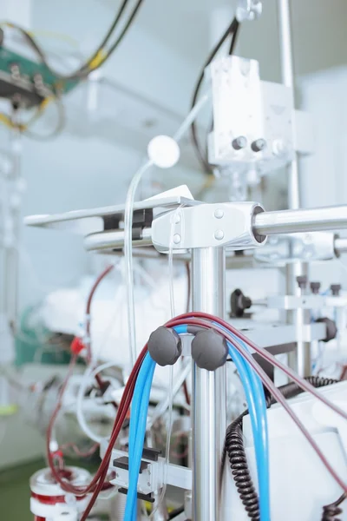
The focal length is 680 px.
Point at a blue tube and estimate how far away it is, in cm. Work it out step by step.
Pixel: (260, 426)
Edge pixels: (231, 331), (269, 518)
Size in the image = sqrt((269 - 231)^2 + (518 - 331)^2) = 191 px
Actual size: about 19.9 cm
Distance = focal length * actual size / size in the image = 680 * 19.9 / 191 = 70.8 cm
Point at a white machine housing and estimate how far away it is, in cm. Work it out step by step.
Pixel: (253, 118)
Edge pixels: (214, 60), (284, 165)
Size in the image = sqrt((284 - 214)^2 + (165 - 60)^2) = 126 px
Actual size: about 19.2 cm
Distance = focal length * actual size / size in the image = 680 * 19.2 / 126 = 103.6 cm
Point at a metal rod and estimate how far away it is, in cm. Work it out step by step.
Pixel: (207, 388)
Edge pixels: (207, 518), (210, 247)
Size in the image = sqrt((210 - 207)^2 + (518 - 247)^2) = 271 px
Actual size: about 31.0 cm
Distance = focal length * actual size / size in the image = 680 * 31.0 / 271 = 77.8 cm
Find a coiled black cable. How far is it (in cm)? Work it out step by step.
Pixel: (240, 452)
Edge pixels: (242, 503), (291, 383)
Size in the image = sqrt((291 - 242)^2 + (503 - 383)^2) = 130 px
Actual size: about 14.5 cm
Distance = focal length * actual size / size in the image = 680 * 14.5 / 130 = 75.8 cm
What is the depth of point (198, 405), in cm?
78.3
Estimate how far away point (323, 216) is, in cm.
73.8
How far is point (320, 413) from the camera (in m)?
0.789
